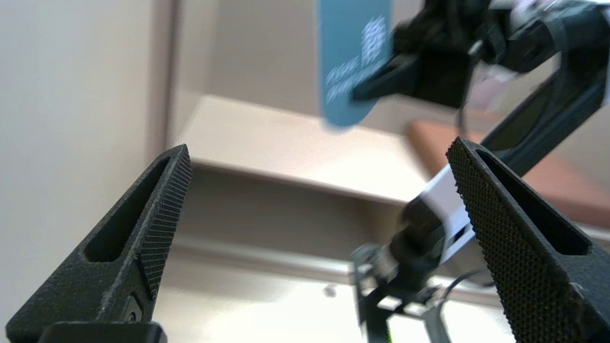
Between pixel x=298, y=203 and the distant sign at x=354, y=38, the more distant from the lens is pixel x=298, y=203.
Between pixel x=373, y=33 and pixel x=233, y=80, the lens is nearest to pixel x=373, y=33.
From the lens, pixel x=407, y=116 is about 1.31 m away.
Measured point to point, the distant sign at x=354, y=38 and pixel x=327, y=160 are 0.98 m apart.
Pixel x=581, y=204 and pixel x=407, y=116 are 0.59 m apart.
